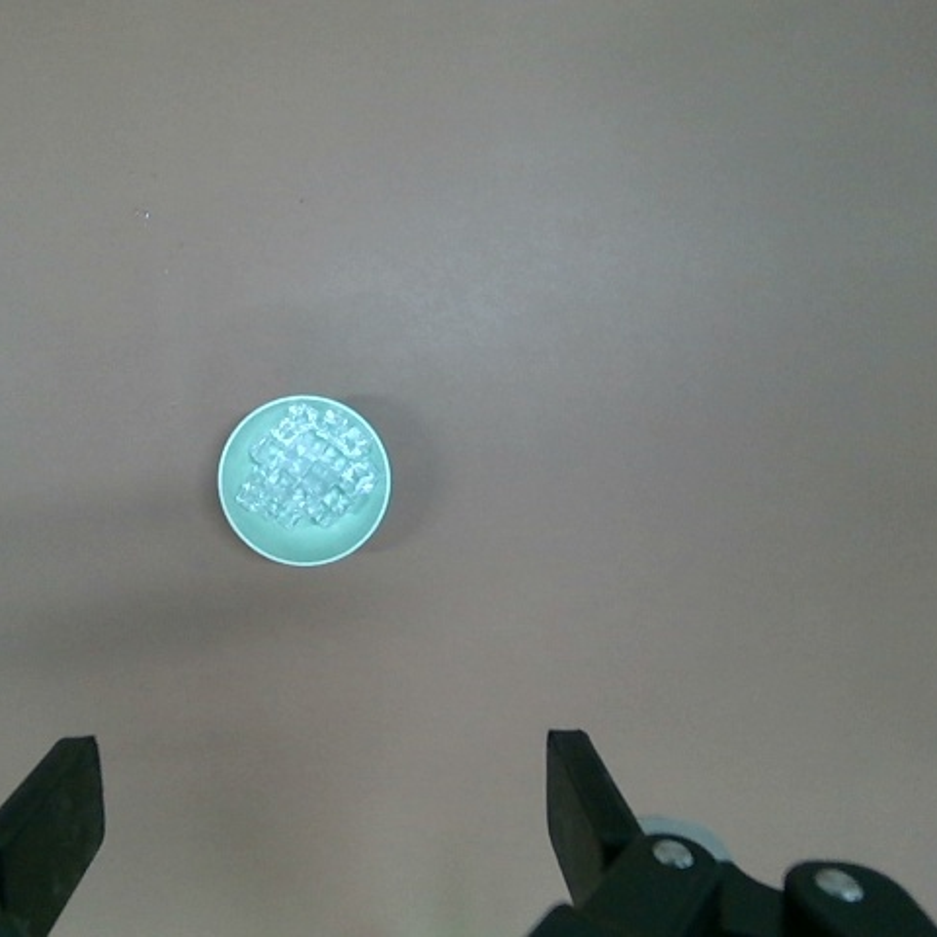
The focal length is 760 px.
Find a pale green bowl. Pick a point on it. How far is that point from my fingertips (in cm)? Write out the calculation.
Where the fingertips would meet: at (325, 746), depth ≈ 16.4 cm
Pale green bowl: at (313, 545), depth ≈ 61.3 cm
Forward = object depth − fingertip depth = 61.3 − 16.4 = 44.9 cm
Right of the fingertips ≈ -4.0 cm
Down from the fingertips ≈ 0.0 cm
Total distance = √(forward² + right² + down²) = √(44.9² + (-4.0)² + 0.0²) = 45.1 cm
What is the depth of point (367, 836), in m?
0.680
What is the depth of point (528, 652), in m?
0.661
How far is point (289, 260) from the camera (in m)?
0.617
